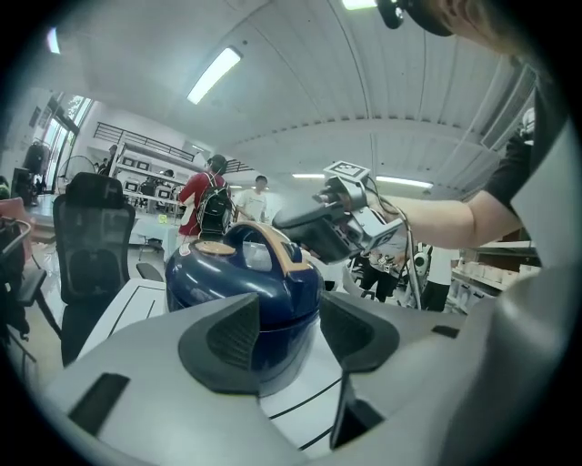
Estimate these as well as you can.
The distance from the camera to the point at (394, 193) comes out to 3.83 m.
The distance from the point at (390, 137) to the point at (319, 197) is 2.70 m.
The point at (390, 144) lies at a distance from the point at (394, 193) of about 2.56 m.
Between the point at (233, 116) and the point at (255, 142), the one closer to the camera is the point at (233, 116).
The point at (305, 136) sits 2.24 m from the camera.
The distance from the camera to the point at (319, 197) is 0.21 m.
